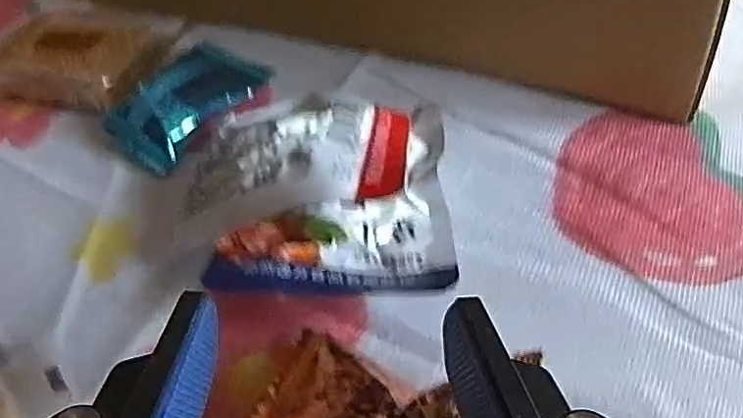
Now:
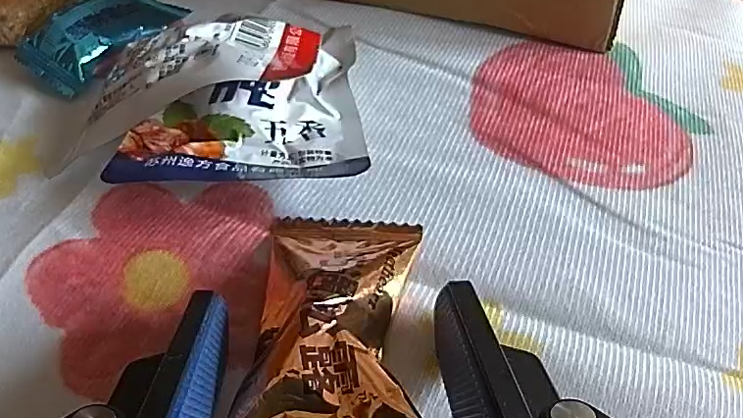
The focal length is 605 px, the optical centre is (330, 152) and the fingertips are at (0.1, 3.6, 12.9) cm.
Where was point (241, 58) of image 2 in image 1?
[335, 168]
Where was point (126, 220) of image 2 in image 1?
[228, 324]
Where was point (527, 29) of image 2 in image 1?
[612, 99]
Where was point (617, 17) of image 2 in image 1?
[701, 88]
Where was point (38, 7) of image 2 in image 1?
[122, 70]
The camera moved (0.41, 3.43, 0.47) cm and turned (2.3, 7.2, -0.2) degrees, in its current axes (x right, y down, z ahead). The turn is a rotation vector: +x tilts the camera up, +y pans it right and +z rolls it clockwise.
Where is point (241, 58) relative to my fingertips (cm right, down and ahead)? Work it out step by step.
Match in image 1: (335, 168)
Lens distortion: small
Corrected for the turn = (335, 168) rotated by (-2.3, -7.2, 0.2) degrees = (258, 192)
Parallax in y = 192 − 58 = 134 px
Pixels from centre = 192 − 152 = 40 px
Depth = (focal length × move down − pixels from centre × move ahead) / parallax = (605 × 3.43 − 40 × 0.47) / 134 = (2075.15 − 18.8) / 134 = 2056.35 / 134 = 15.3 cm
Right of the camera = (x − centre x) × depth / focal length = (241 − 330) × 15.3 / 605 = -2.3 cm
Down from the camera = (y − centre y) × depth / focal length = (58 − 152) × 15.3 / 605 = -2.4 cm
From the fingertips = (right, down, depth) − fingertips = (-2.3, -2.4, 15.3) − (0.1, 3.6, 12.9) = (-2.4, -6.0, 2.4) cm
Between the fingers? no
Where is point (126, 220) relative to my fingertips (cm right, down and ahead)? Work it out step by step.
Match in image 1: (228, 324)
Lens distortion: small
Corrected for the turn = (228, 324) rotated by (-2.3, -7.2, 0.2) degrees = (145, 356)
Parallax in y = 356 − 220 = 136 px
Pixels from centre = 356 − 152 = 204 px
Depth = (focal length × move down − pixels from centre × move ahead) / parallax = (605 × 3.43 − 204 × 0.47) / 136 = (2075.15 − 95.88) / 136 = 1979.27 / 136 = 14.6 cm
Right of the camera ≈ -5.1 cm
Down from the camera ≈ 1.7 cm
From the fingertips = (right, down, depth) − fingertips = (-5.1, 1.7, 14.6) − (0.1, 3.6, 12.9) = (-5.2, -1.9, 1.7) cm
Between the fingers? no
